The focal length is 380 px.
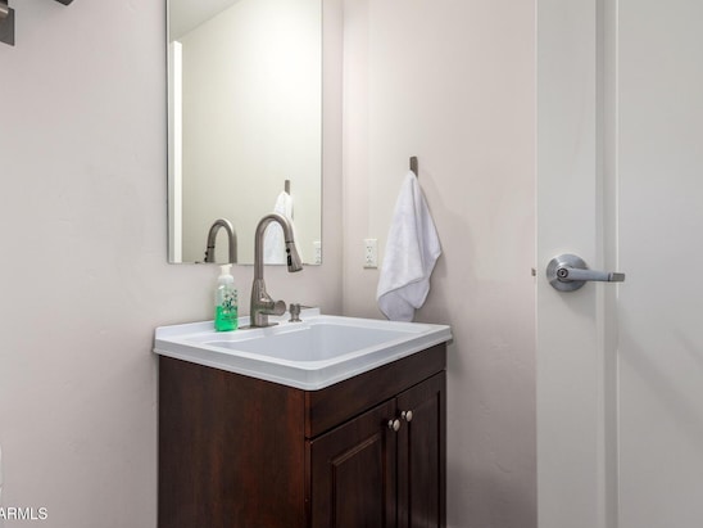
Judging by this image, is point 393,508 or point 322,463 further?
point 393,508

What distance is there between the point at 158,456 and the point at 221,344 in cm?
34

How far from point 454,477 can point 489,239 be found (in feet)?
2.79

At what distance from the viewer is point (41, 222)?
0.84m

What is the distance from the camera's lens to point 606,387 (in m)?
0.55

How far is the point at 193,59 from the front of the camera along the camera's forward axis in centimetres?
114

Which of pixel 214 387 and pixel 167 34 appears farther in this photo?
pixel 167 34

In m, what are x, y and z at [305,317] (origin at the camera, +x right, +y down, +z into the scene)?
(-0.17, 0.20, 1.42)

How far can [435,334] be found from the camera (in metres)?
1.16

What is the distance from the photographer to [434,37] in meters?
1.40

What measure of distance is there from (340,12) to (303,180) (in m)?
0.81

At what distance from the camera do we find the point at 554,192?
0.58 metres

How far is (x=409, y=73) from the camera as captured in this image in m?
1.46

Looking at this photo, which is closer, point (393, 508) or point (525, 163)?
point (393, 508)

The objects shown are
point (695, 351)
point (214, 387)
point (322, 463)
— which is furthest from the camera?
point (214, 387)

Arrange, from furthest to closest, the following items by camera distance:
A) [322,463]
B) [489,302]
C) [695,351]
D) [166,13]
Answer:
[489,302]
[166,13]
[322,463]
[695,351]

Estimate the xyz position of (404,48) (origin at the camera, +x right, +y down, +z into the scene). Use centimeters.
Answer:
(21, -83, 148)

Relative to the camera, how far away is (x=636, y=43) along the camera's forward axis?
0.54m

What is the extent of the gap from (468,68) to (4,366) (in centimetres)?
151

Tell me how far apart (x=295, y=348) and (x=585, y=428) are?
0.88 m

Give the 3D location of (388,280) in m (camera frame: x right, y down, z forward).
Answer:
(0.13, 0.06, 1.37)

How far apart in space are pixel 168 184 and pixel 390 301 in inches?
31.8

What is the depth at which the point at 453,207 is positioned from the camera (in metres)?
1.36
